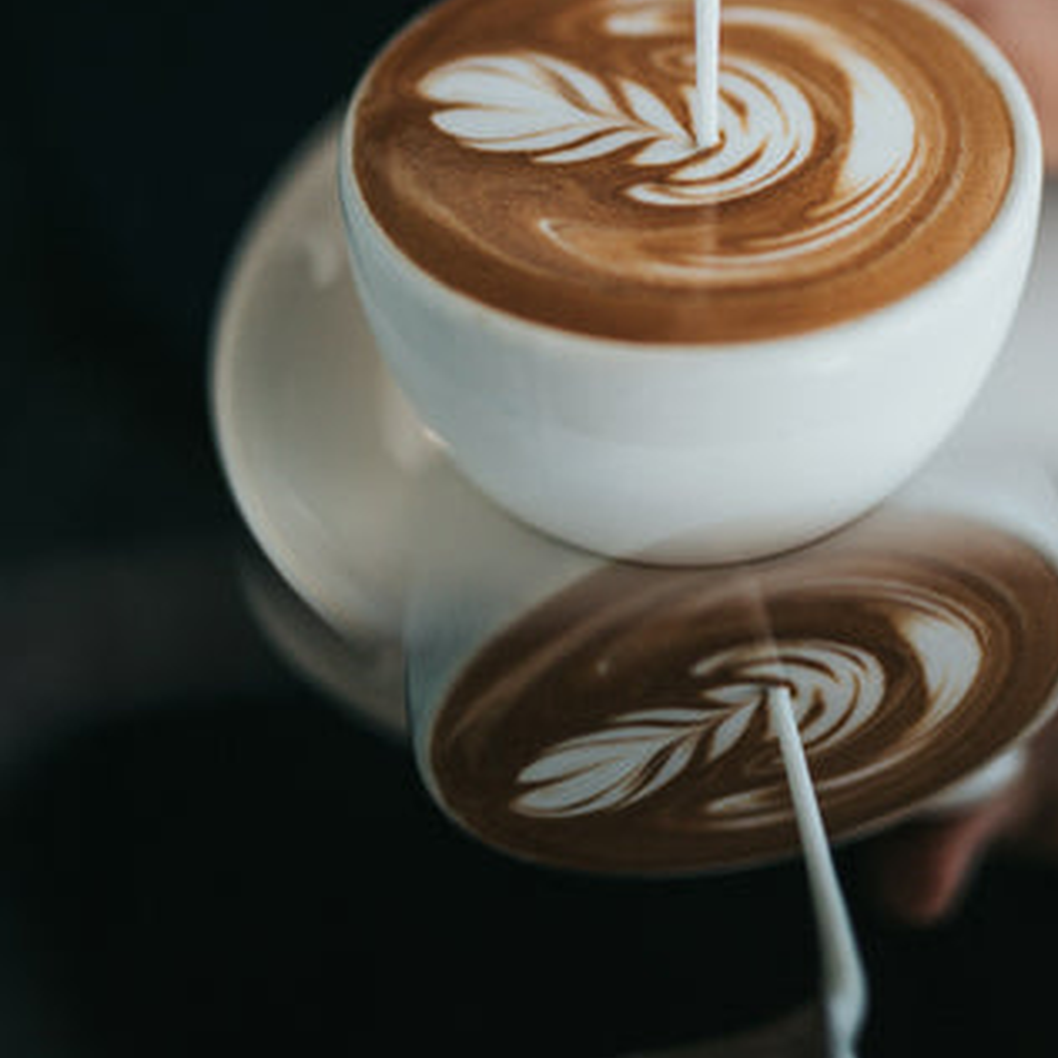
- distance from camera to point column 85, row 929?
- 370 millimeters
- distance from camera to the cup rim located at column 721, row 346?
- 364 millimeters
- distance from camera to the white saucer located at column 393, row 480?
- 411 millimeters
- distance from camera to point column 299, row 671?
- 391 millimeters
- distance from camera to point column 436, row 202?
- 388 millimeters
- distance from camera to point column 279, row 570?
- 400 millimeters
